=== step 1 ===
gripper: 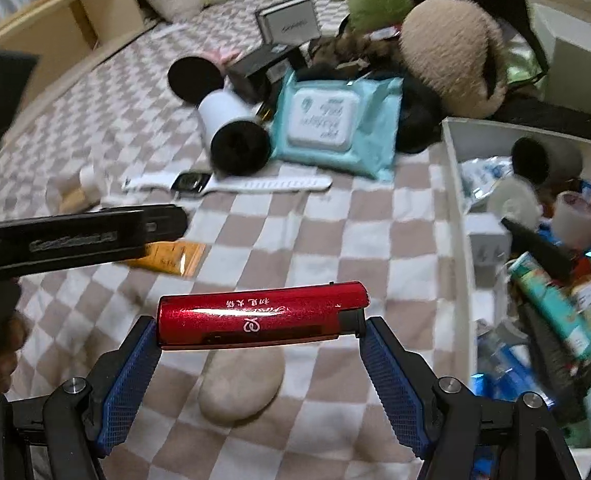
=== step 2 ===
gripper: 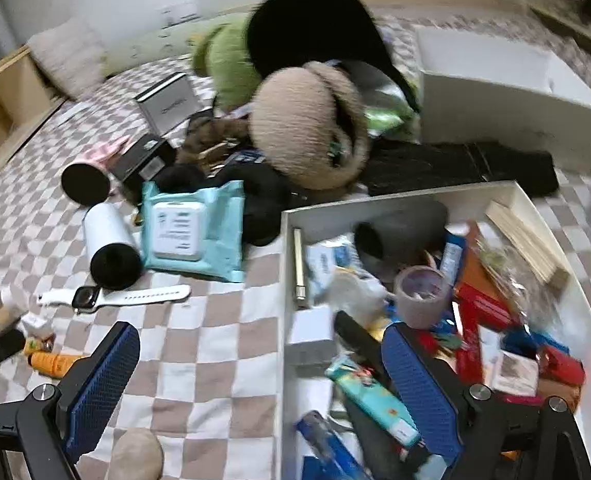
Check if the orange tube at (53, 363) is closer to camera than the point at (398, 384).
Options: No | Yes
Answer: No
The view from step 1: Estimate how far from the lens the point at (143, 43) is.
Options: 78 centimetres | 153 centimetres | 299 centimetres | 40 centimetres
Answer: 78 centimetres
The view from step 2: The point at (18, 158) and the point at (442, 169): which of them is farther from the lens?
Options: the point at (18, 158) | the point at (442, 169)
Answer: the point at (18, 158)
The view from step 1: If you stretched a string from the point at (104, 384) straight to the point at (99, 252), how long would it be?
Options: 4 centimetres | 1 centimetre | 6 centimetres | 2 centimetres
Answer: 6 centimetres
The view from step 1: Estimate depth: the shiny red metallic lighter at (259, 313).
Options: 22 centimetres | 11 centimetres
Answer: 11 centimetres
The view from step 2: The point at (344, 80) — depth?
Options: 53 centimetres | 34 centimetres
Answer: 34 centimetres
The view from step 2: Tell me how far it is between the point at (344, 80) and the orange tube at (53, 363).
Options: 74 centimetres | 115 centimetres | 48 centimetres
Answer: 48 centimetres
